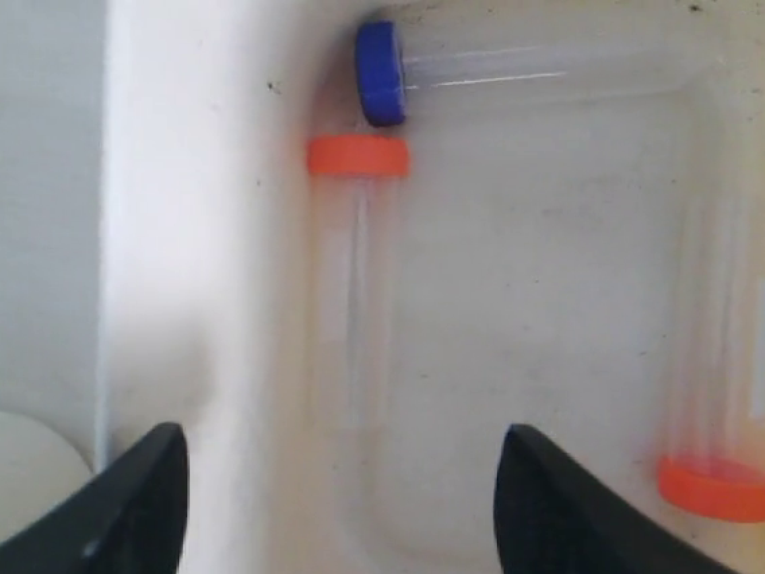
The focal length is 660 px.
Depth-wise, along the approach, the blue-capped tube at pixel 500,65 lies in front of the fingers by 0.148 metres.
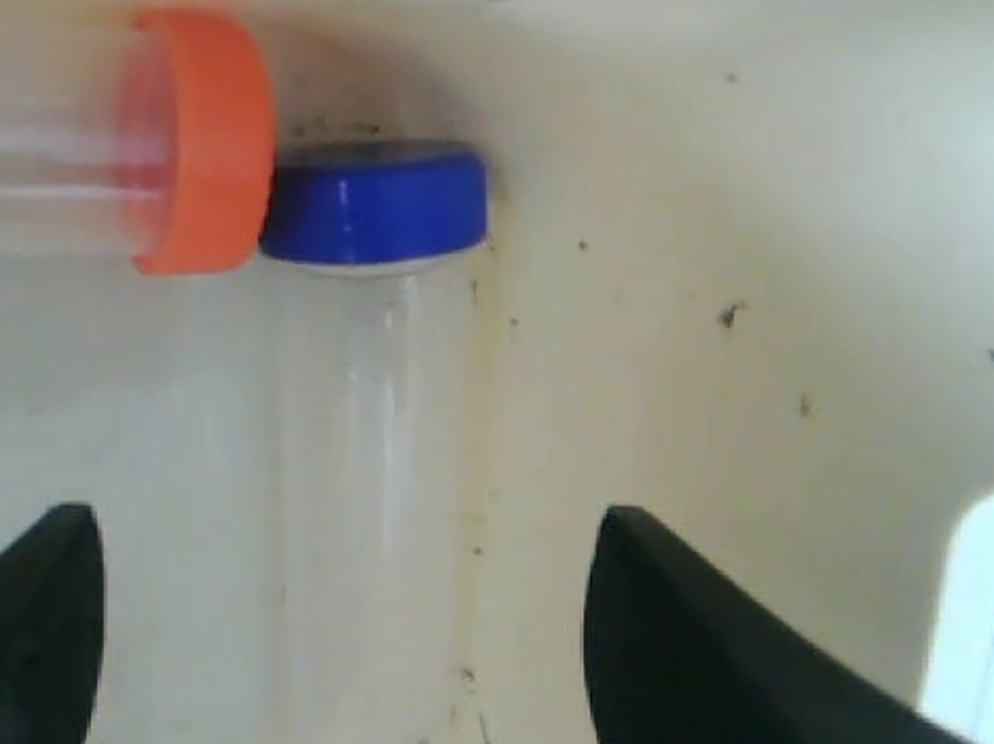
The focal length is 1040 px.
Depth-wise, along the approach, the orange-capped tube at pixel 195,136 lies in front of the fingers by 0.032 metres.
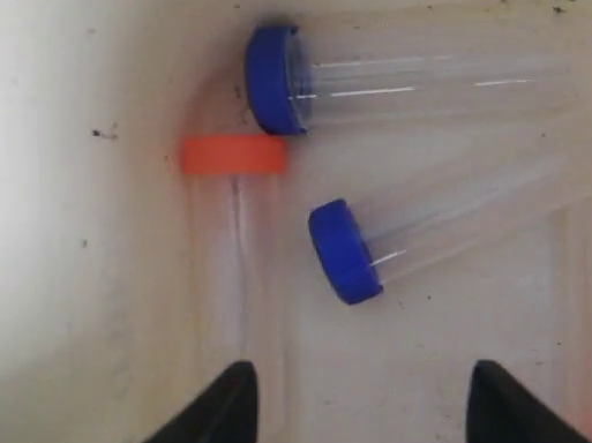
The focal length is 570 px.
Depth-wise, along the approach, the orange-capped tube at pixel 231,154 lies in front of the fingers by 0.089 metres.
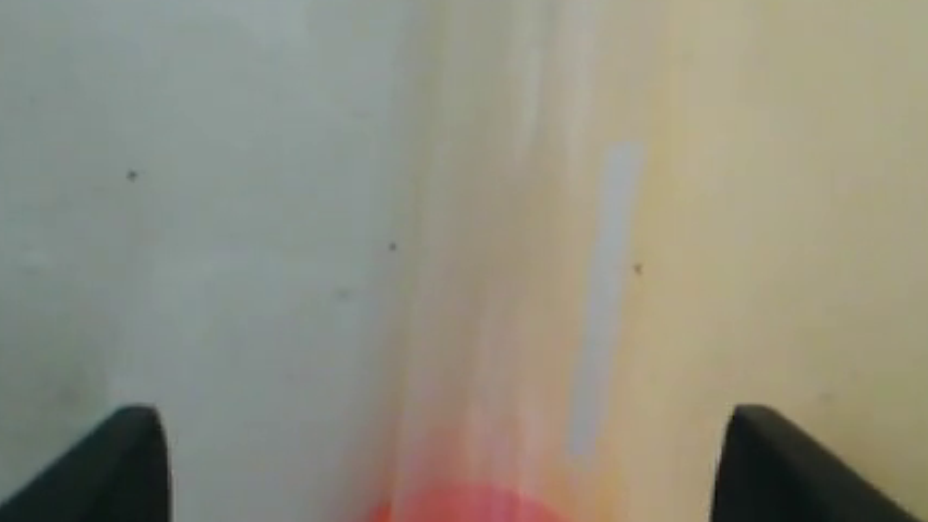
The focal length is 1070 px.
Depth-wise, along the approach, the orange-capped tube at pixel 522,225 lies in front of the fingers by 0.048 metres.
